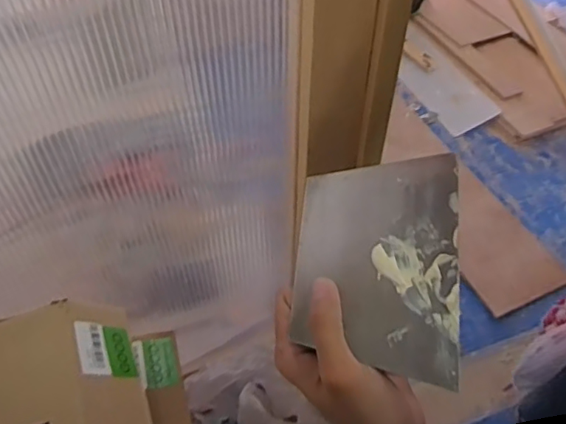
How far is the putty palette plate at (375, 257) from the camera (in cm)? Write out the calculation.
Endpoints: (446, 153), (447, 390)
Real span ≈ 15.0 cm
Span in pixels = sqrt((447 - 446)^2 + (390 - 153)^2) = 237 px
Focal length ≈ 550 px
Depth = focal length * real span / span in pixels = 550 * 15.0 / 237 = 34.8 cm
